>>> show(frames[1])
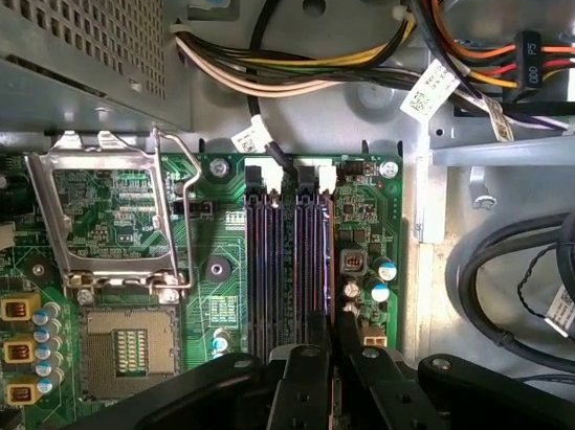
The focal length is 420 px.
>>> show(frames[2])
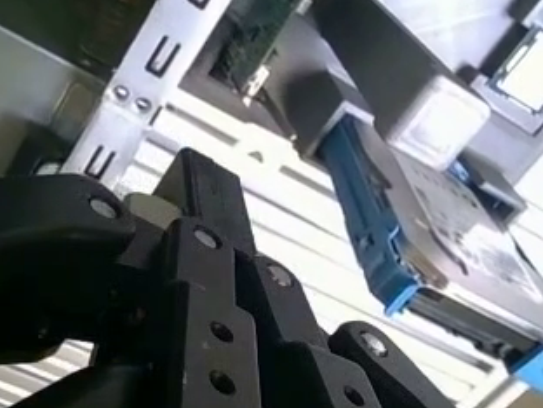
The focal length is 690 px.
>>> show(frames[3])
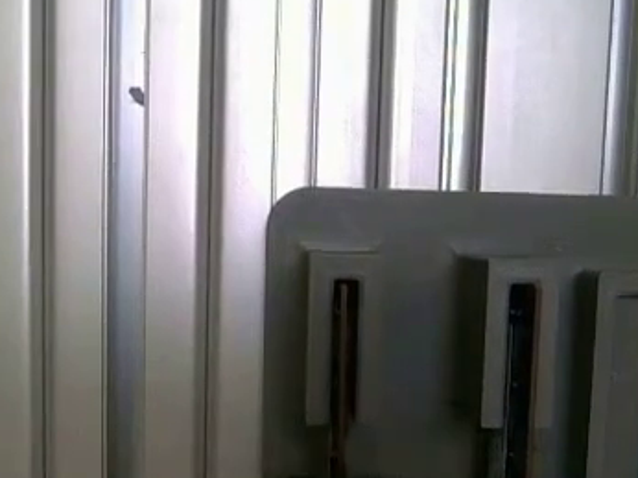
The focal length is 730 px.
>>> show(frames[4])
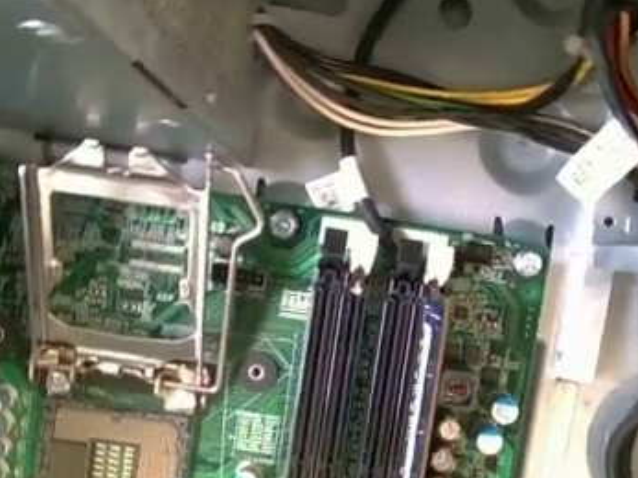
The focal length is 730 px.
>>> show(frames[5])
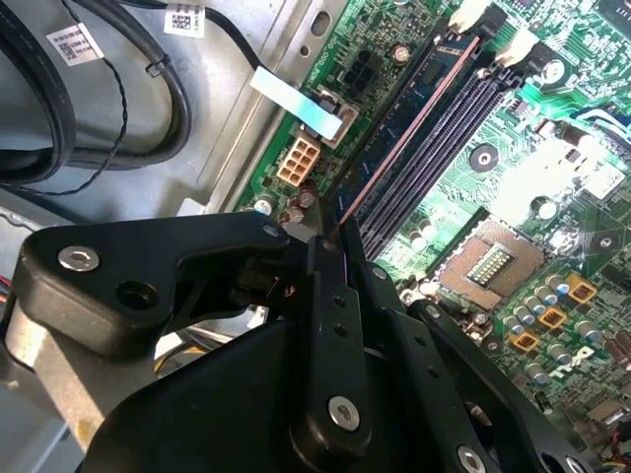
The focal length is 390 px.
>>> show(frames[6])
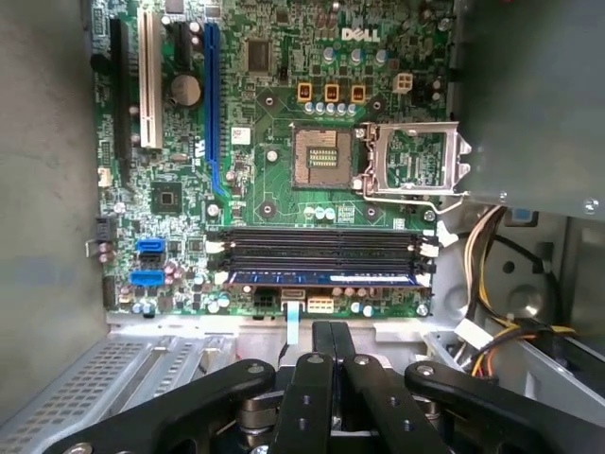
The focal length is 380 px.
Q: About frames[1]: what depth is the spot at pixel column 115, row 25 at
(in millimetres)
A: Approx. 99 mm
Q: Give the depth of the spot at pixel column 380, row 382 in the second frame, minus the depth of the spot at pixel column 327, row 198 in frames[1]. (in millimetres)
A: -55 mm
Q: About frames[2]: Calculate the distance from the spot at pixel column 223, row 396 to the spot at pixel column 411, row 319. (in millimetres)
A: Approx. 419 mm
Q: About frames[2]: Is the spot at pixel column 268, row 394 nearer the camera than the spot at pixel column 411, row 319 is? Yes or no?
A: Yes
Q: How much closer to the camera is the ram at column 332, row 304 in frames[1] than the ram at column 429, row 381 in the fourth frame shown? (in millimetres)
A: 38 mm
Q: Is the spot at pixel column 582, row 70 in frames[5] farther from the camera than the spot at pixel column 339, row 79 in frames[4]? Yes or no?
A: No
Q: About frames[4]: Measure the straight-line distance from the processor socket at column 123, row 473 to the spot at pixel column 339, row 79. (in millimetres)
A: Approx. 129 mm
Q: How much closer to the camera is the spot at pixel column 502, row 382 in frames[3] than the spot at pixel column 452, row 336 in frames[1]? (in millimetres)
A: 53 mm
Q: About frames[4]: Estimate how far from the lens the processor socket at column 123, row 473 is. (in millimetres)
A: Approx. 212 mm
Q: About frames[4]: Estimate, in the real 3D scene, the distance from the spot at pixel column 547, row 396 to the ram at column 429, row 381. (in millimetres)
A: Approx. 46 mm
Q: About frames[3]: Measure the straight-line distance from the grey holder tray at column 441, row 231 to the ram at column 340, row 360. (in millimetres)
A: Approx. 41 mm
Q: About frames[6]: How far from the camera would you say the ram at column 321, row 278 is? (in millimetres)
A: Approx. 260 mm
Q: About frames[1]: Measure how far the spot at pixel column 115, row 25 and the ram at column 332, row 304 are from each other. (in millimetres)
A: Approx. 119 mm
